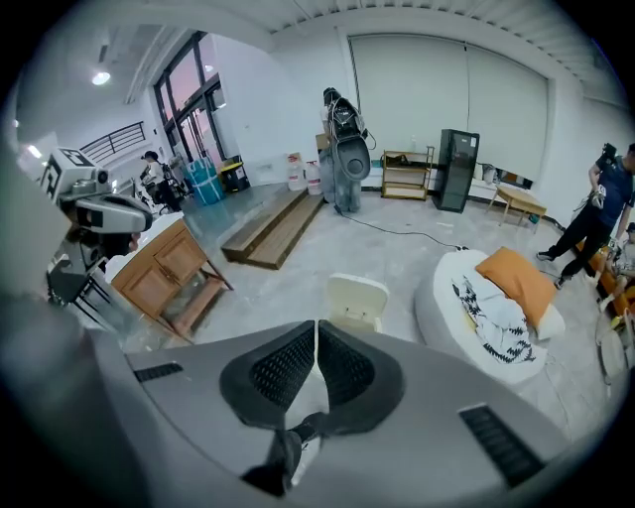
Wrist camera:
1. Is pixel 312,248 less than 83 cm out from the lens?
no
2. Is pixel 448,237 less than 300 cm out from the lens?
yes
3. Is pixel 229,162 less than 500 cm out from the lens?
yes
4. Is pixel 385,134 less than 100 cm out from the lens?
no
5. Is pixel 202,251 less than 58 cm out from the lens?
no
6. Is pixel 356,259 less than 60 cm out from the lens?
no
7. What's the distance between pixel 312,248 and pixel 221,300, in centimetres? No need to be exact. Answer in a sentence.
The distance is about 97 cm.
